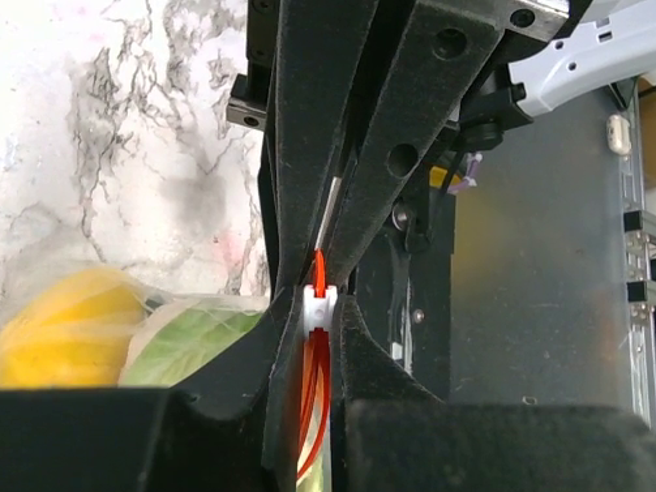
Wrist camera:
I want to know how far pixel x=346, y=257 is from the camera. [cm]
approx. 14.9 centimeters
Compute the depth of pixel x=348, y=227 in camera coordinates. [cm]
approx. 14.5 centimeters
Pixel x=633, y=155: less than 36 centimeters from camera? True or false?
false
